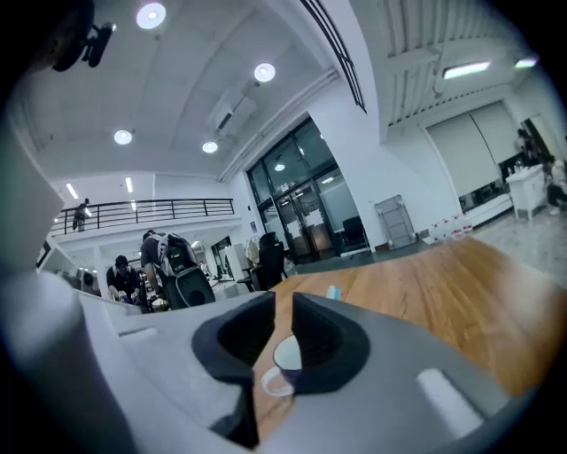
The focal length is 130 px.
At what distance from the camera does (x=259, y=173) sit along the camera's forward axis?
5345mm

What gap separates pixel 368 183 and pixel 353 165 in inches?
23.06

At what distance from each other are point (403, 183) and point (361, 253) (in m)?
2.012

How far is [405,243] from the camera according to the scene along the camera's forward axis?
233.2cm

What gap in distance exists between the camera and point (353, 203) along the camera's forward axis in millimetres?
3424

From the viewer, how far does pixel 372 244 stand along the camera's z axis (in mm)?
2908

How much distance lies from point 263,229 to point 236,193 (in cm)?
209.4

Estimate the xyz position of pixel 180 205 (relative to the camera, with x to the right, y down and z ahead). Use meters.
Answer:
(-3.922, -0.799, 4.216)

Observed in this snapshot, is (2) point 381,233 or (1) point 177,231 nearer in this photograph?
(2) point 381,233

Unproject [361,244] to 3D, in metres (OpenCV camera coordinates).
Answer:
(1.996, 0.460, 3.174)

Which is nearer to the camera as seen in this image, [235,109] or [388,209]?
[388,209]

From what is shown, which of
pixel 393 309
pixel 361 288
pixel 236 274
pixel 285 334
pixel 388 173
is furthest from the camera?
pixel 236 274

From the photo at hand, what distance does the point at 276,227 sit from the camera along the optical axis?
511.4cm

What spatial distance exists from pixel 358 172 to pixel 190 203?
5.744 meters

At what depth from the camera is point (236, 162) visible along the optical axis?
5.096 meters

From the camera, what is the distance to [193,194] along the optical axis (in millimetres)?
4717

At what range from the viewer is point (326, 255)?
4.053m

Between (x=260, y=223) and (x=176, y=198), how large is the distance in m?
3.462

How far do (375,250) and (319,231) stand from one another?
1.718 m

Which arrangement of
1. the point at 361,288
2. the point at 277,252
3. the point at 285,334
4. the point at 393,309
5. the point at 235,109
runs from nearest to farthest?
the point at 393,309 → the point at 285,334 → the point at 361,288 → the point at 277,252 → the point at 235,109

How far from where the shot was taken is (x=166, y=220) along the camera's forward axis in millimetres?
3526

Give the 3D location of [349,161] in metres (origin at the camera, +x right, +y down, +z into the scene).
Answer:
(1.626, -1.636, 2.986)

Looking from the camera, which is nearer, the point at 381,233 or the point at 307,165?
the point at 381,233
